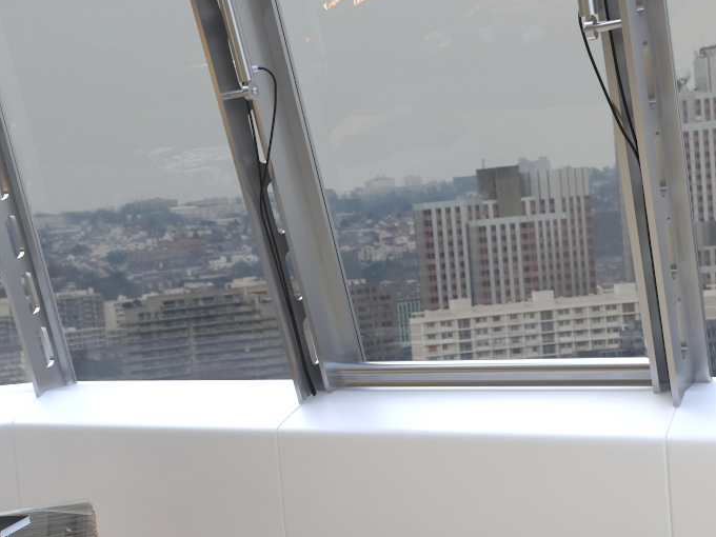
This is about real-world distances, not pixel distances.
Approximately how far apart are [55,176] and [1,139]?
33 cm

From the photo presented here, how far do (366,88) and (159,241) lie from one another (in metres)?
1.36

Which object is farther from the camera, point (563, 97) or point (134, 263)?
point (134, 263)

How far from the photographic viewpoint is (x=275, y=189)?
3715 mm

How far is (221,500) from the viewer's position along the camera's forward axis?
391 centimetres

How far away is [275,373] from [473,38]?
1.83m

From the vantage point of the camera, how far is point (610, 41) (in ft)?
9.59

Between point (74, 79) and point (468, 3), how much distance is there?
1.93 m

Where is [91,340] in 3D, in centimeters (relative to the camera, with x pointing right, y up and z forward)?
(-137, -37, 486)

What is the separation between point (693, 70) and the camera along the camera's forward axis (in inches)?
120

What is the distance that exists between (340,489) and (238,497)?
0.50m

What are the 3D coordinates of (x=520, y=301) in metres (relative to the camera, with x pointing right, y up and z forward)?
(0.64, -0.13, 3.64)

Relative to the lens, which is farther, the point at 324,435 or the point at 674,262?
the point at 324,435

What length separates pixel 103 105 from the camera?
428 centimetres

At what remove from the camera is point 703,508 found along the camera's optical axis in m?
2.92

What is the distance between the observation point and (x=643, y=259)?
3.14m

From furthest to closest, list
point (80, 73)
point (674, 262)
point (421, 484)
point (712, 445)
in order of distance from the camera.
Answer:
point (80, 73)
point (421, 484)
point (674, 262)
point (712, 445)

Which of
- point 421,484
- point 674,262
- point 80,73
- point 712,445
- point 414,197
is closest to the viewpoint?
point 712,445

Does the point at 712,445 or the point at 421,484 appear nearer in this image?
the point at 712,445

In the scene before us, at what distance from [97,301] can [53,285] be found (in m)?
0.28

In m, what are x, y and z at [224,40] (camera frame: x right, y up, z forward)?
(-0.51, 0.87, 3.61)

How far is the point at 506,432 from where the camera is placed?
10.7 feet

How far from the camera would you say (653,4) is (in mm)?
3006
